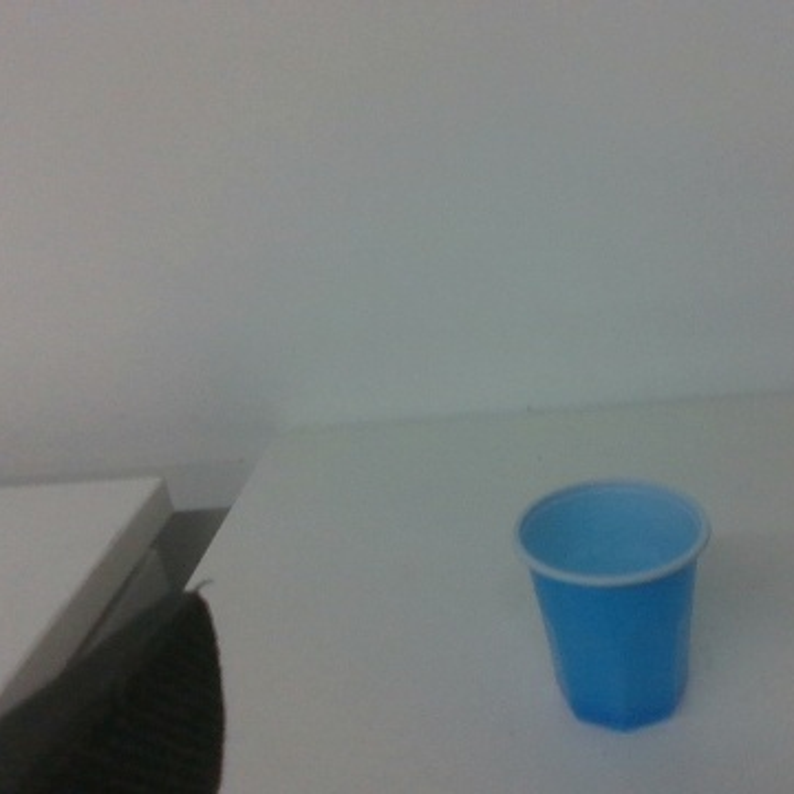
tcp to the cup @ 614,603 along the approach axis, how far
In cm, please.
18.9
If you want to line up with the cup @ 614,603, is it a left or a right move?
right
